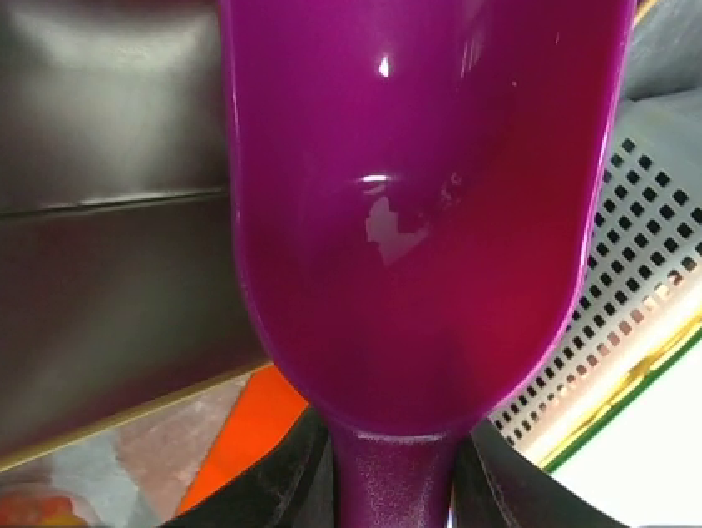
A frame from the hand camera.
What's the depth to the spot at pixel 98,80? Close to 12.4 centimeters.
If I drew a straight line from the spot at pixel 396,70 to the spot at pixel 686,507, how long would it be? Just about 73.1 centimeters.
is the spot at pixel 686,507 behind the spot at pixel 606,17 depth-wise Yes
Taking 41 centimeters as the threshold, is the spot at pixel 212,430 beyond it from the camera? No
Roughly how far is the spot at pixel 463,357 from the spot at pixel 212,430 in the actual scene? approx 21.1 centimeters
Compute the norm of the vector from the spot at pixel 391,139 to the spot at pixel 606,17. Somewhere around 3.7 centimeters.
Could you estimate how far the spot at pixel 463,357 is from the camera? Maybe 10.7 centimeters.
